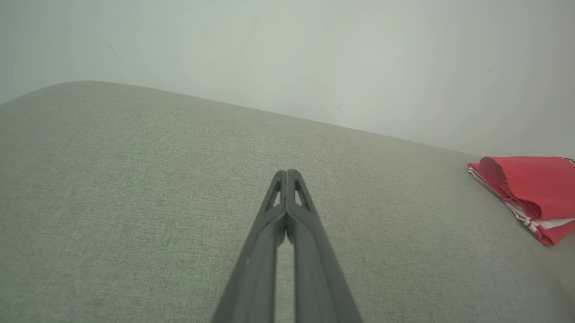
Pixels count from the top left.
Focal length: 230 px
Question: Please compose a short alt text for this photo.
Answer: A gripper above a mostly bare grey surface, with folded red fabric at the right edge.

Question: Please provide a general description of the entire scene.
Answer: The photo shows a flat, speckled grey surface in front of a plain pale wall. The dark grey fingers of a gripper extend from the bottom edge towards the centre, and a folded piece of red fabric with some white visible beneath it lies at the right edge. The rest of the surface is empty.

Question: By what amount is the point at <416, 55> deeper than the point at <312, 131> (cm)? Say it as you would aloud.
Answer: Sixteen centimetres.

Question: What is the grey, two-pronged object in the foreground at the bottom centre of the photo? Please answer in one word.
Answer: Gripper

